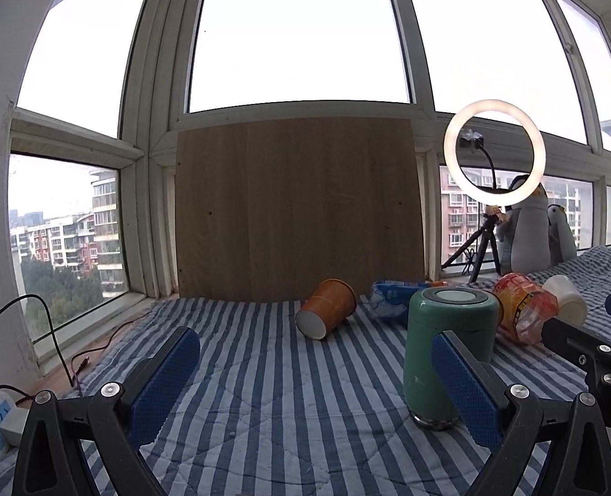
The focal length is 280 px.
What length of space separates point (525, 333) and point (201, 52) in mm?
938

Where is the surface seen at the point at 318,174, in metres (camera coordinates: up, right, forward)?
(0.156, 0.026, 0.585)

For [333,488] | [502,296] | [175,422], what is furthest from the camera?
[502,296]

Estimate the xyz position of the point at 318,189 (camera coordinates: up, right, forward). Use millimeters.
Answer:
(123, 27, 586)

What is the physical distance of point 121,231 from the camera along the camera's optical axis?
0.588 m

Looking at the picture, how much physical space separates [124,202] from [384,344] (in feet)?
2.097

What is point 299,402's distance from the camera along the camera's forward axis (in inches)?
9.97

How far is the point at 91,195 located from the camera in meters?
0.478

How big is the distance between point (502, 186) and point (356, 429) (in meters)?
0.629

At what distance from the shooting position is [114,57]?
0.474 metres

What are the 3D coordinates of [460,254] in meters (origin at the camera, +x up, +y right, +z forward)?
(-0.019, 0.403, 0.657)

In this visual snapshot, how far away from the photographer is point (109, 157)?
485 millimetres

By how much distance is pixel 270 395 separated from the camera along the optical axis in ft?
0.877

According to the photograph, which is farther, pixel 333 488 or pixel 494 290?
pixel 494 290

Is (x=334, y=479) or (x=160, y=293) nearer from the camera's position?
(x=334, y=479)

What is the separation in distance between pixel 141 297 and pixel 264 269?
1.083ft

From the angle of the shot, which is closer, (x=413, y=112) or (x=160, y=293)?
(x=413, y=112)

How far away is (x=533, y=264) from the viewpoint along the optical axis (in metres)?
0.580

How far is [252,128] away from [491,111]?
54.3 centimetres

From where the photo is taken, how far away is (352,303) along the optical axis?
0.432 m

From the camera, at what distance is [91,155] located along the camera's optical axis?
0.426 meters

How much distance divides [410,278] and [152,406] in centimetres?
59.0

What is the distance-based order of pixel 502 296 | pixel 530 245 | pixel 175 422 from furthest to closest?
pixel 530 245
pixel 502 296
pixel 175 422
